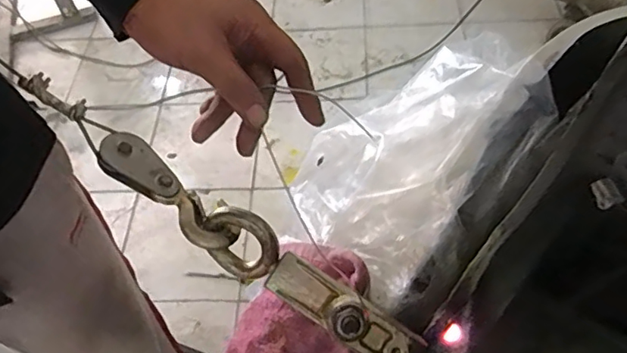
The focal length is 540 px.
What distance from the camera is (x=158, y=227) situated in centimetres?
144.4

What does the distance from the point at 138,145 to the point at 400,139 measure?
254 millimetres

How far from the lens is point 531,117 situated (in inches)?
20.41

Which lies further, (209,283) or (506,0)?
(506,0)

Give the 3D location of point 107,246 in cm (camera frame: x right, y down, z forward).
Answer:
(-23.8, 8.1, 62.8)

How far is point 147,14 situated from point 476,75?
348 mm

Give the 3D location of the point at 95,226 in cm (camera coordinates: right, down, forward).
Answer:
(-24.1, 5.5, 60.0)

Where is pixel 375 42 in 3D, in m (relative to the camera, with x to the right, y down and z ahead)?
(0.212, -0.457, 1.852)

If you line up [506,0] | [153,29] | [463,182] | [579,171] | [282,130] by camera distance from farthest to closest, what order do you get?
[506,0] → [282,130] → [463,182] → [579,171] → [153,29]

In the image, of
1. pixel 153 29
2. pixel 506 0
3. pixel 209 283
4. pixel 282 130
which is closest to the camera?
pixel 153 29

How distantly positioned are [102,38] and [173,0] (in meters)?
1.641

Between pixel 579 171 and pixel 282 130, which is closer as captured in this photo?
pixel 579 171

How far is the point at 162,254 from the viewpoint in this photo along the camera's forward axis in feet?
4.608

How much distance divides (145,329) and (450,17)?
153.1cm

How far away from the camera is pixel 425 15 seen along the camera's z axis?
6.188ft

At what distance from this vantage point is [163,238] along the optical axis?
143.0cm

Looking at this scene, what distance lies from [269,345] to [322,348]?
4.8 centimetres

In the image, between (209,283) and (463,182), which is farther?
(209,283)

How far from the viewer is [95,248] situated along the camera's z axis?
597 mm

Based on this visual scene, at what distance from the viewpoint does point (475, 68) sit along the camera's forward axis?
1.832ft

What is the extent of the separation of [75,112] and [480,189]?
0.371m

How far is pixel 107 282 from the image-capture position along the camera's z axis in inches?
24.31

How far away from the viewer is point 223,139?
1.538 m
